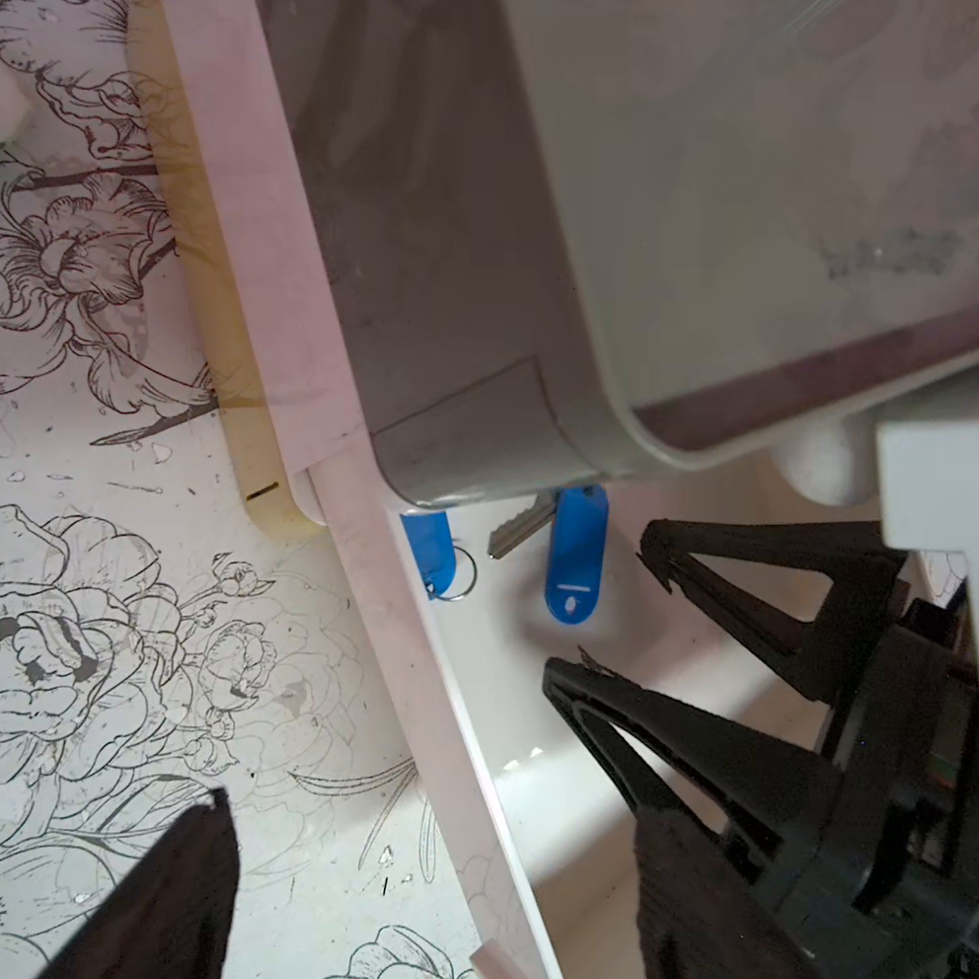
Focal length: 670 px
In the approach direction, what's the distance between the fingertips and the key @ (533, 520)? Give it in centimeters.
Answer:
Approx. 19.2 cm.
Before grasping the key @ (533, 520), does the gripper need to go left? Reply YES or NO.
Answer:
NO.
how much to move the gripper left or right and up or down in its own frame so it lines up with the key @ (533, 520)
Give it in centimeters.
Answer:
Right: 4.1 cm; down: 6.4 cm.
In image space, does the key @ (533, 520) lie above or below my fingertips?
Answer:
Above.
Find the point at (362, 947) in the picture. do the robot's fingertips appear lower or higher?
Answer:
Higher.
